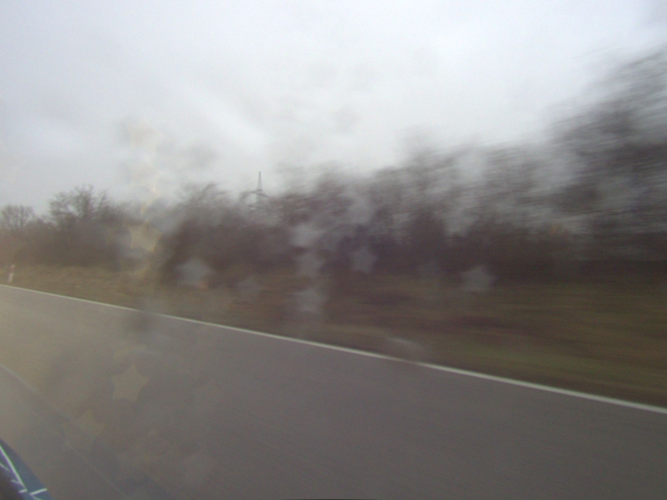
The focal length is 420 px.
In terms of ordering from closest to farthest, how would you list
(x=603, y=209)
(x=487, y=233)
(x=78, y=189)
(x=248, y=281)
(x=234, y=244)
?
(x=603, y=209) < (x=487, y=233) < (x=248, y=281) < (x=234, y=244) < (x=78, y=189)

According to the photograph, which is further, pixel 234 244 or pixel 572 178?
pixel 234 244

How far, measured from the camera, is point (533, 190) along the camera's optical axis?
926 cm

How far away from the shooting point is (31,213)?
53752 mm

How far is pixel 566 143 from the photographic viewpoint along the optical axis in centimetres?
896

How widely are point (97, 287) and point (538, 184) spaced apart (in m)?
20.6

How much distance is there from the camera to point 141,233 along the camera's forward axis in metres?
23.4

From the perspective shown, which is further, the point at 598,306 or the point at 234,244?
the point at 234,244

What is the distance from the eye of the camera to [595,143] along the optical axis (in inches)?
332

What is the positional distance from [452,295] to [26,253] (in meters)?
41.7

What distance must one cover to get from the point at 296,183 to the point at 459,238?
855cm

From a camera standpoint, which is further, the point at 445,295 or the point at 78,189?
the point at 78,189

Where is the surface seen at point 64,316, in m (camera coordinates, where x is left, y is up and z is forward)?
(6.81, -1.64, 10.55)

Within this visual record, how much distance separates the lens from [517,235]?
30.8ft

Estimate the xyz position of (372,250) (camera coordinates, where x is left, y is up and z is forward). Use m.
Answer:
(-1.12, -0.01, 11.95)

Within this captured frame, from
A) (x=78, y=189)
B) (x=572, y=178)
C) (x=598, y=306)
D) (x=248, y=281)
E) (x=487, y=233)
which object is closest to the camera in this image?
(x=598, y=306)

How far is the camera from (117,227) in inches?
1047

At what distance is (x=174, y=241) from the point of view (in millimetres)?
19715

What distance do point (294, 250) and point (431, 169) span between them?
5537mm

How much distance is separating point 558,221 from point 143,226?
2080 cm

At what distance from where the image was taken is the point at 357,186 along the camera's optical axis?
1164 cm

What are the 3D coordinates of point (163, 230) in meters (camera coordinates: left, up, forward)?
(8.68, 0.97, 21.27)

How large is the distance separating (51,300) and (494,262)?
15.1 metres
